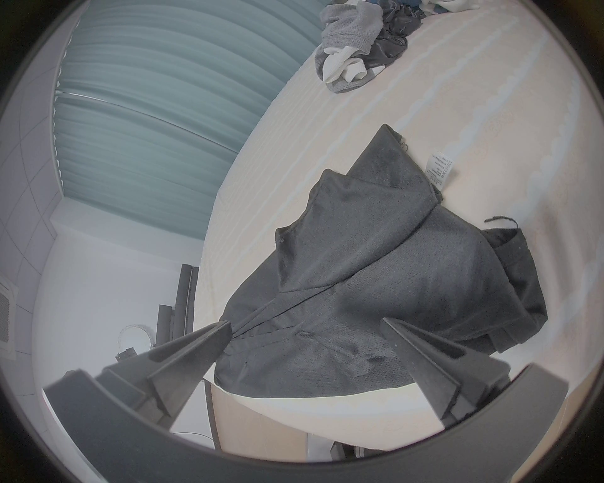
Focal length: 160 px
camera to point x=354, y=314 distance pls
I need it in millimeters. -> Depth: 127 millimeters.
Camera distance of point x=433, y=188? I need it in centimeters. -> 10.6 centimeters.
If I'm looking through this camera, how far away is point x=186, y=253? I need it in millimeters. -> That's 2125 millimeters.
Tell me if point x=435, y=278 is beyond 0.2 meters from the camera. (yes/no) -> No.
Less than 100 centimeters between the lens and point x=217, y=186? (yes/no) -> No.
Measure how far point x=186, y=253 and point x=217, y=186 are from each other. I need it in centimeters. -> 118.1 centimeters or so.
